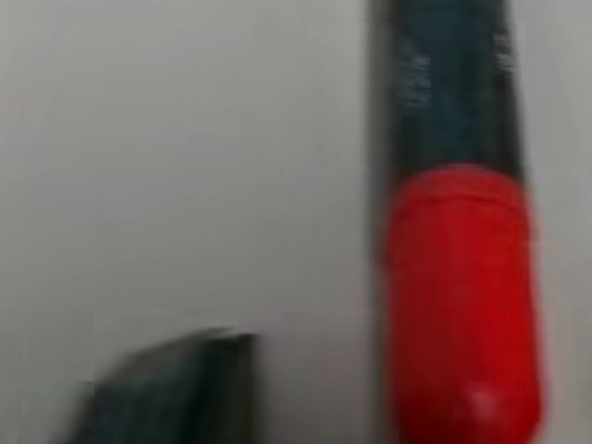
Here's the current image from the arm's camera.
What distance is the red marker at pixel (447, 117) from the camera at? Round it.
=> 10 centimetres
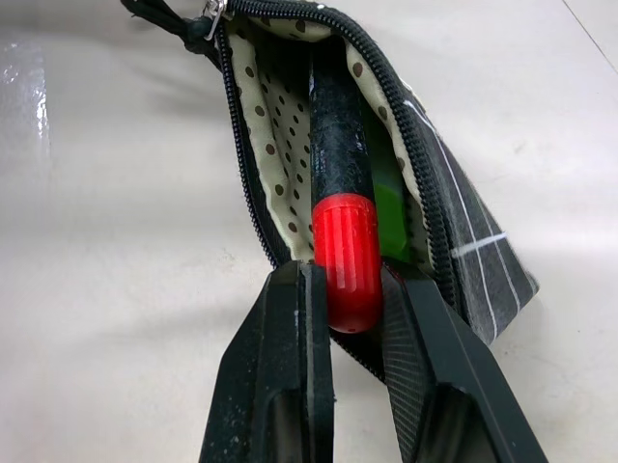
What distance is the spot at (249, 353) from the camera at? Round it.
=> 7 centimetres
